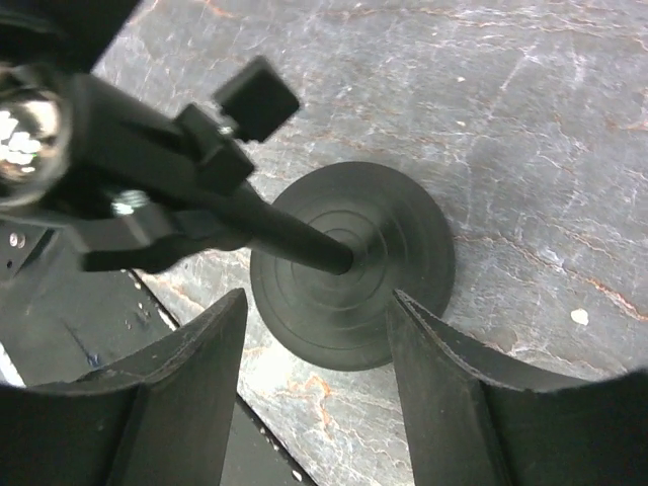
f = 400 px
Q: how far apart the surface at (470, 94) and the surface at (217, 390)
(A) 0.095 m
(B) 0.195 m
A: B
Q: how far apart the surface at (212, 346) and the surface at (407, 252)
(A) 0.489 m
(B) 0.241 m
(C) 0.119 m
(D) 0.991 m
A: C
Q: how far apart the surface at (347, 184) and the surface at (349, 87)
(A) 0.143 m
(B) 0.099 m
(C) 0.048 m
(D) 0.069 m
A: D
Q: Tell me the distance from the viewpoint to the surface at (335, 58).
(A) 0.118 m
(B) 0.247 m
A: B
